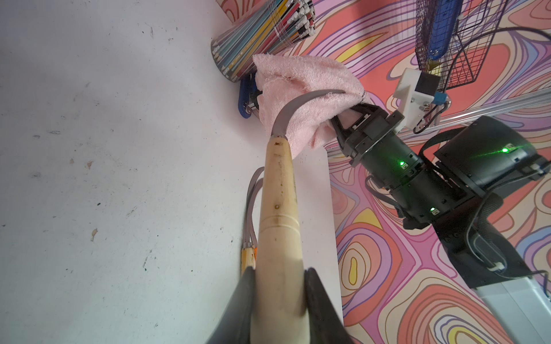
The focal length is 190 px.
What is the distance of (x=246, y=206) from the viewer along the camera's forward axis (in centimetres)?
37.0

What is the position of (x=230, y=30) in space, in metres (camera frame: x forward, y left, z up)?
(0.359, 0.087, 0.242)

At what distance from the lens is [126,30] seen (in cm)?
24.4

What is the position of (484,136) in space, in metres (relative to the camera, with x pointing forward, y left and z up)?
(0.207, -0.224, 0.033)

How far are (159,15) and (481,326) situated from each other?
1.03m

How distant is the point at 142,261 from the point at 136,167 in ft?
0.32

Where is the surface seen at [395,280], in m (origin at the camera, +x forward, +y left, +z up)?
(0.689, -0.427, -0.374)

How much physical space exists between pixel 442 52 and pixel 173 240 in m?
0.58

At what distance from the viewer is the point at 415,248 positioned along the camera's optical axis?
69.1 centimetres

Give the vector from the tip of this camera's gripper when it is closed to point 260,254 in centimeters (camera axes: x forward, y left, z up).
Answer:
(-1.2, 0.7, 1.6)

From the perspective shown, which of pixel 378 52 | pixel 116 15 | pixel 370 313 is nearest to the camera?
pixel 116 15

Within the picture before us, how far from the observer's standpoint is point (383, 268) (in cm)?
72.2

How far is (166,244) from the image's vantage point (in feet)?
0.77

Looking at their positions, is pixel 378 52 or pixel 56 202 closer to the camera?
pixel 56 202

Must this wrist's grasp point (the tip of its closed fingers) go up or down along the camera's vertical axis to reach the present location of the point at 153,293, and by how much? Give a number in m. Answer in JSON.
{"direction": "down", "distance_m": 0.078}

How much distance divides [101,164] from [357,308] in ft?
2.85

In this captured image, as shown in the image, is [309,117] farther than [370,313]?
No

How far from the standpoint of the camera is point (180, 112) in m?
0.29

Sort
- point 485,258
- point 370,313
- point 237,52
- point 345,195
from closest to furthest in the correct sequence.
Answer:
point 485,258 → point 237,52 → point 370,313 → point 345,195

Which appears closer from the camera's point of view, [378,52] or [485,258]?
[485,258]

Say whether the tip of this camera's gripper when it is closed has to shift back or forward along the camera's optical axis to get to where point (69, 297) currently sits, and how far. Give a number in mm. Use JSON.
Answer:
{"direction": "forward", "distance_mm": 65}

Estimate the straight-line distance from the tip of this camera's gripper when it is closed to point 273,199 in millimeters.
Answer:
36

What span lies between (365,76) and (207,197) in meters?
0.62

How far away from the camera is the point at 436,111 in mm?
278

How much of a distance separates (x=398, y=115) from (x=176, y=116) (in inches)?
11.71

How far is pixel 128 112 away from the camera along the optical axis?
22.6 centimetres

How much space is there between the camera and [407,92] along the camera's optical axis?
0.884 feet
